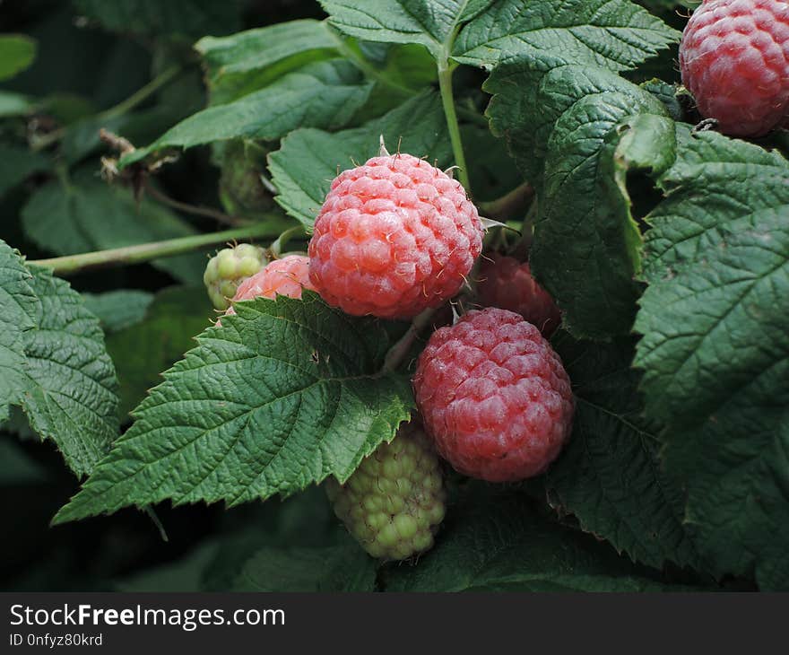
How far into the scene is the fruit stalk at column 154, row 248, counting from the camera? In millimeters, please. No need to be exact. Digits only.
201
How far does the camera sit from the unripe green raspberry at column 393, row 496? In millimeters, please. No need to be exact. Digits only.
162
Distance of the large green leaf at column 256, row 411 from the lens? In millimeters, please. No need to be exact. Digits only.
159
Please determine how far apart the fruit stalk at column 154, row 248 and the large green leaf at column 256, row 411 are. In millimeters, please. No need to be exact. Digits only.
50
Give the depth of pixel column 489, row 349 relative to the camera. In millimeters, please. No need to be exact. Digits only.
162
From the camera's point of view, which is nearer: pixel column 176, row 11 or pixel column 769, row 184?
pixel column 769, row 184
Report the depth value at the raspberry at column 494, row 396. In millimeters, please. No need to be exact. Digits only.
158
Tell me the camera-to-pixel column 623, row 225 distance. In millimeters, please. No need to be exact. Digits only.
150
